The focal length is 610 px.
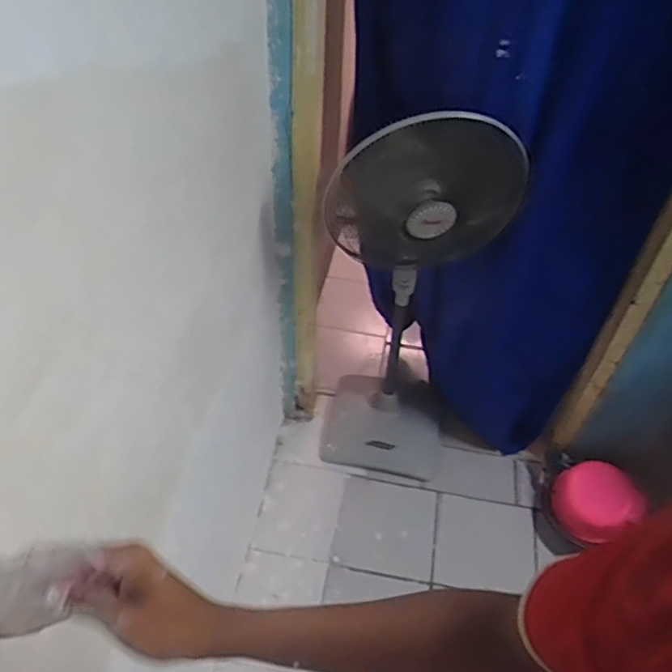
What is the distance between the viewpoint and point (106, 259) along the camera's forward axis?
1.71 m

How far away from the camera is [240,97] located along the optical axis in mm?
1392

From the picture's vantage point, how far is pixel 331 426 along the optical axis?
2291mm

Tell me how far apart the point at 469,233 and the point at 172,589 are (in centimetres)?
124.1

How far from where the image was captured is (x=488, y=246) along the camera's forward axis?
5.079 feet

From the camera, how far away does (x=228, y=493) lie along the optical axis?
190.2 cm

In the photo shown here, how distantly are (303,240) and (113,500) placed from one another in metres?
0.93

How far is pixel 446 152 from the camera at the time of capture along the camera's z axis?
1.28 meters

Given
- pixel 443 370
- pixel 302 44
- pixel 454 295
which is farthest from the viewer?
pixel 443 370

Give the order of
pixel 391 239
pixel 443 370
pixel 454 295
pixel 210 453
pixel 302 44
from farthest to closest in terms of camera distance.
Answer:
pixel 443 370 → pixel 210 453 → pixel 454 295 → pixel 391 239 → pixel 302 44

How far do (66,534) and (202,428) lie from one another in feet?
1.52

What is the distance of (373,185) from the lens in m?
1.40

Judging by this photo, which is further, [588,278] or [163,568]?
[588,278]

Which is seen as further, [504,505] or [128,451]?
[504,505]

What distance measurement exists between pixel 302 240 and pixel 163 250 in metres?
0.40

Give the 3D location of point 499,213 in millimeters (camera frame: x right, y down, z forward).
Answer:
(400, -301, 1490)

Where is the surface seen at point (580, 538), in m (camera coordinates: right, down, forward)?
(0.713, 0.590, 1.768)

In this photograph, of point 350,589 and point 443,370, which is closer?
point 350,589

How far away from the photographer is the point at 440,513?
1.97 m

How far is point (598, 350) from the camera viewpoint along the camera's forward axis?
174.2 centimetres

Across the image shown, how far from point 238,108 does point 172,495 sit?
1.12m

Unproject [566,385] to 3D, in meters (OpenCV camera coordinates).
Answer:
(0.724, 0.157, 1.910)

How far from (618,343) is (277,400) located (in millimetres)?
1054
